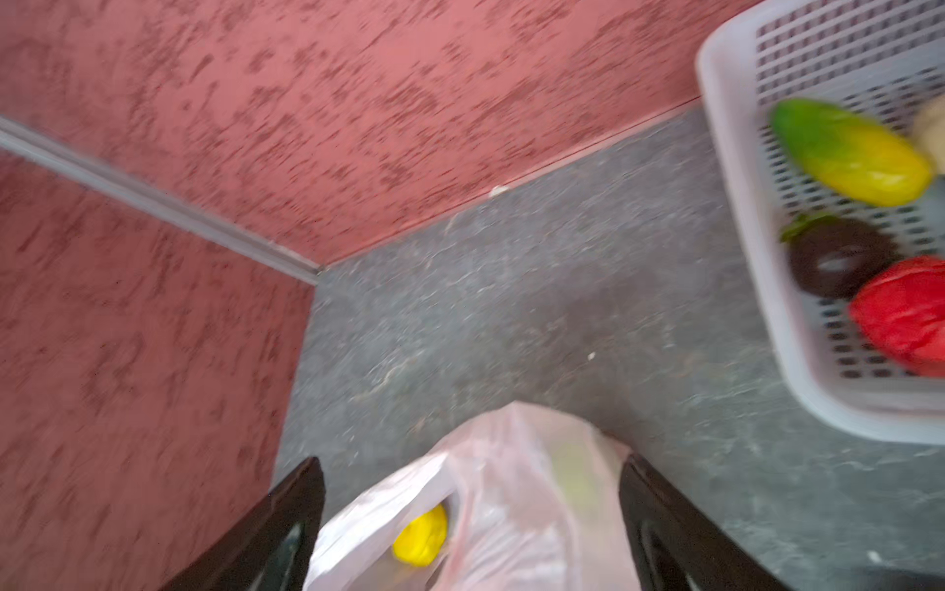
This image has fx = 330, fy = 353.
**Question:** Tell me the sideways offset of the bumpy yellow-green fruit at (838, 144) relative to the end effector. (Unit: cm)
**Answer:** Best guess: 31.1 centimetres right.

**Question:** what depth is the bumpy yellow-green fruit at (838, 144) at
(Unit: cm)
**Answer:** Depth: 27.3 centimetres.

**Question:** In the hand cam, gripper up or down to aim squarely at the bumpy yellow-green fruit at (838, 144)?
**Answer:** Move up in the image.

